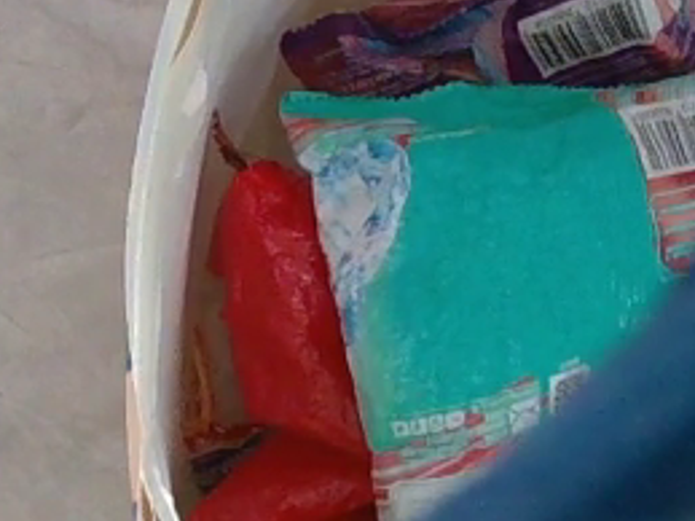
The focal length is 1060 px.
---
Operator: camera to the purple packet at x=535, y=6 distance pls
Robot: 0.286 meters.
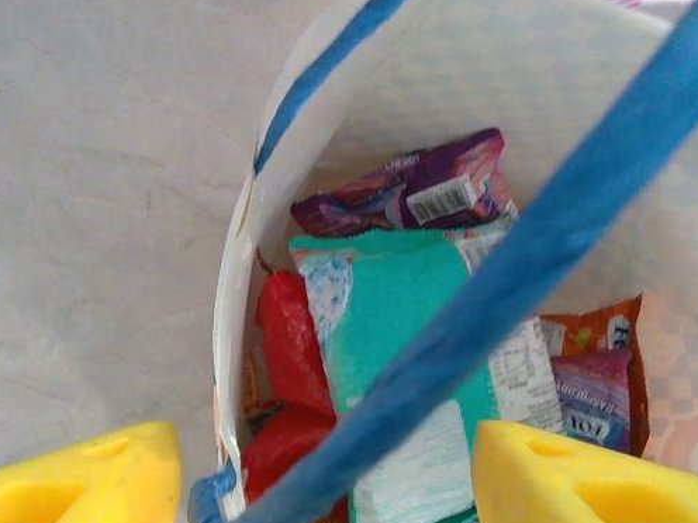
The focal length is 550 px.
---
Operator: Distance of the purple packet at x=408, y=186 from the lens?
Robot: 0.310 meters.
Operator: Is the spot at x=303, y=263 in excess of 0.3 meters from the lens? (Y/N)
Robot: N.
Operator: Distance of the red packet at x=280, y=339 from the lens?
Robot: 0.253 meters.
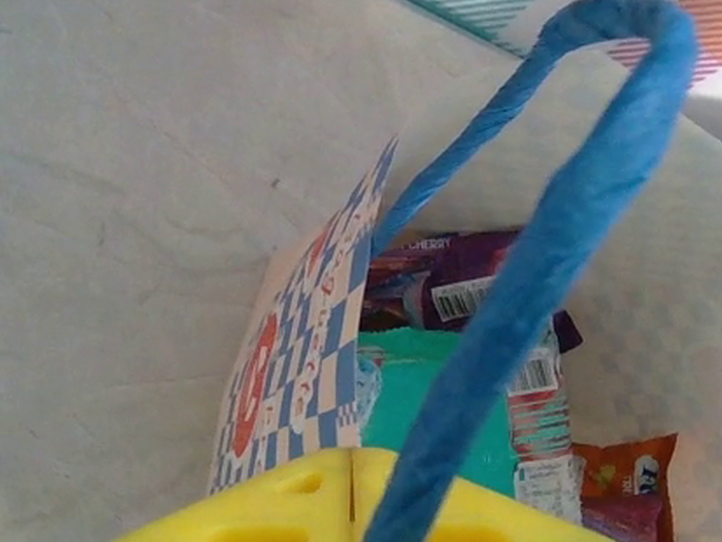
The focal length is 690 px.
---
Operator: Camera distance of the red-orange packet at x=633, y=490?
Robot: 0.346 meters.
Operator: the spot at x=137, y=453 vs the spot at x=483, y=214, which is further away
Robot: The spot at x=137, y=453.
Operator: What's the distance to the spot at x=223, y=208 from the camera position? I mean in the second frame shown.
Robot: 0.399 meters.
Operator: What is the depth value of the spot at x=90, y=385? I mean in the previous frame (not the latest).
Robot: 0.343 meters.
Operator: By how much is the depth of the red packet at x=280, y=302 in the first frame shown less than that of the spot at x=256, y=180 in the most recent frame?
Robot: 0.197 meters.
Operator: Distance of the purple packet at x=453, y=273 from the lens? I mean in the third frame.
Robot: 0.323 meters.
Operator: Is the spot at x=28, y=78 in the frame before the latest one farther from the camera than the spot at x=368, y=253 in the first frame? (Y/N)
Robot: Y.
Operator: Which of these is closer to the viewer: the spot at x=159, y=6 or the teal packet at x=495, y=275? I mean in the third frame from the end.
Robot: The teal packet at x=495, y=275.
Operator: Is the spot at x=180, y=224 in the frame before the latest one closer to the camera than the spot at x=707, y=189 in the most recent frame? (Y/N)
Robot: N.
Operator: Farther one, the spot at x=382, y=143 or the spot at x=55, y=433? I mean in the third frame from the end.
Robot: The spot at x=55, y=433.
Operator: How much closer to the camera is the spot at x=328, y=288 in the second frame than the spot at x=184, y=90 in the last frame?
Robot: 0.187 meters.
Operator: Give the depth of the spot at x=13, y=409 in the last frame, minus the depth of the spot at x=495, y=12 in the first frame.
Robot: 0.045 meters.
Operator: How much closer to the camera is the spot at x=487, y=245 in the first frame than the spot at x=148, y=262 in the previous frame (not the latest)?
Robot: 0.143 meters.
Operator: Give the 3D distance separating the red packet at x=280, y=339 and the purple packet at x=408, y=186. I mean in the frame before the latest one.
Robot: 0.116 meters.
